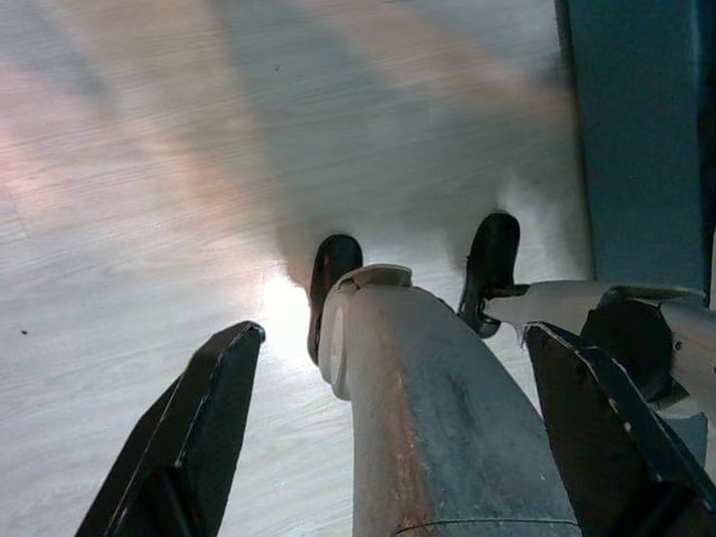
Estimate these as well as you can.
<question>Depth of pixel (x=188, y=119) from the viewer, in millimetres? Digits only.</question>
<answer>580</answer>
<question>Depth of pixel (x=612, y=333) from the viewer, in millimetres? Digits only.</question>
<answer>327</answer>
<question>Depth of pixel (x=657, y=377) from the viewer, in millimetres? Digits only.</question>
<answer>327</answer>
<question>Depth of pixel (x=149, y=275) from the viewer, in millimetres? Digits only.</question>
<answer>597</answer>
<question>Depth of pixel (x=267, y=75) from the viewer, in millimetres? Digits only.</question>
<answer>589</answer>
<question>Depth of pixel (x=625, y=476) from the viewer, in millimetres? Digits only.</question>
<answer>72</answer>
